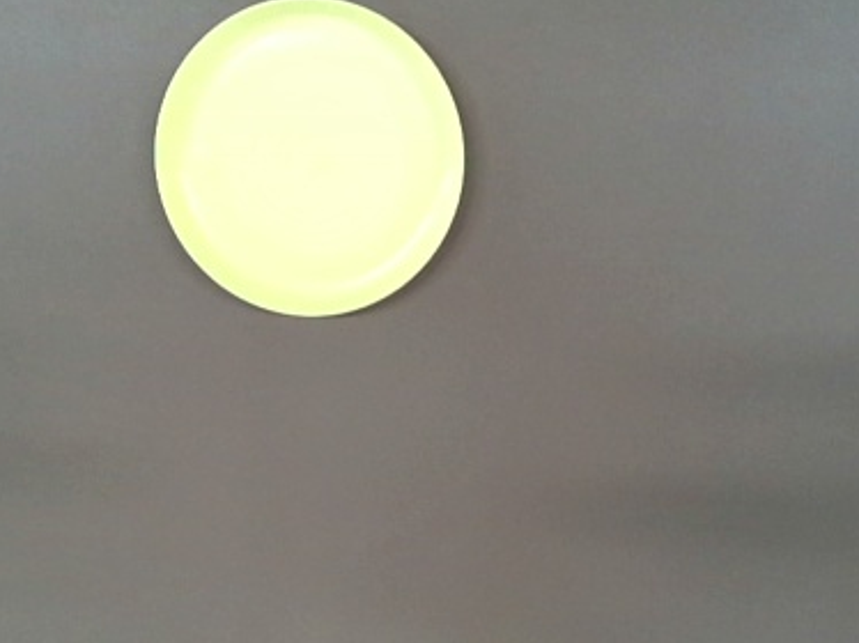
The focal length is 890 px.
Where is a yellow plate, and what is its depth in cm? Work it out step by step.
Position in the image: (308, 148)
Opposite edges: (196, 44), (421, 268)
Size in the image = sqrt((421 - 196)^2 + (268 - 44)^2) = 317 px
True size ≈ 18.6 cm
Distance from the camera = focal length * true size / size in the image = 890 * 18.6 / 317 = 52.2 cm
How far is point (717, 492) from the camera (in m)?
0.581
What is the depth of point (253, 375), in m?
0.586
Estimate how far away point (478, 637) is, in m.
0.625
